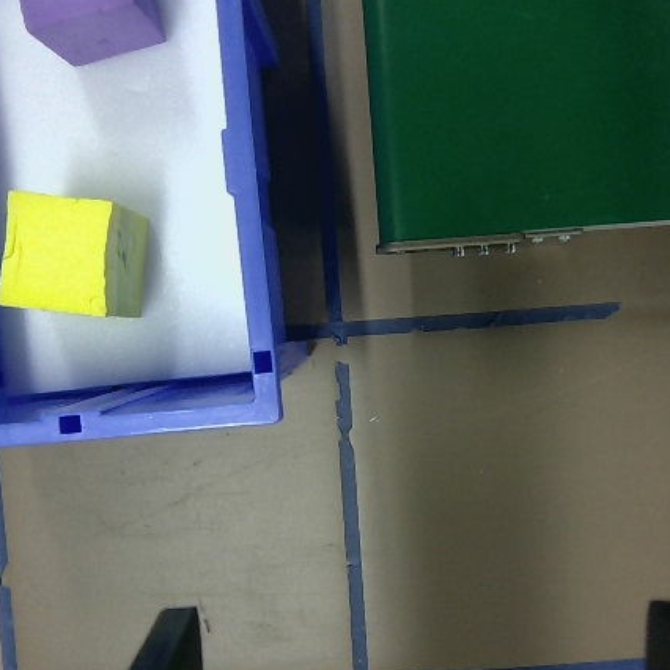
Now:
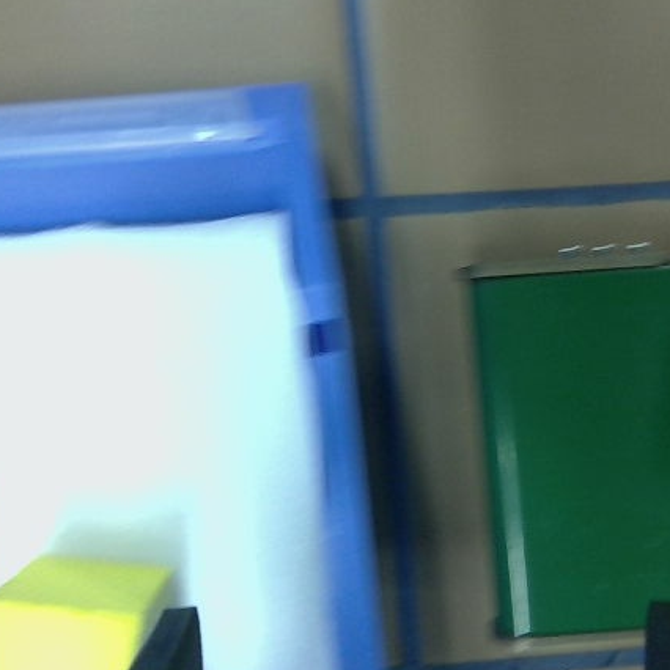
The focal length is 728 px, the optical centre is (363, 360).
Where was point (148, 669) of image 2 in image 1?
on the gripper
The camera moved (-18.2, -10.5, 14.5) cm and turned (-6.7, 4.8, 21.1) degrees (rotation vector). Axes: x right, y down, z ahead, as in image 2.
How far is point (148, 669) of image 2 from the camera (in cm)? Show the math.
Same point in image 1: it moves with the camera, so can't triangulate
Estimated depth: about 11.8 cm
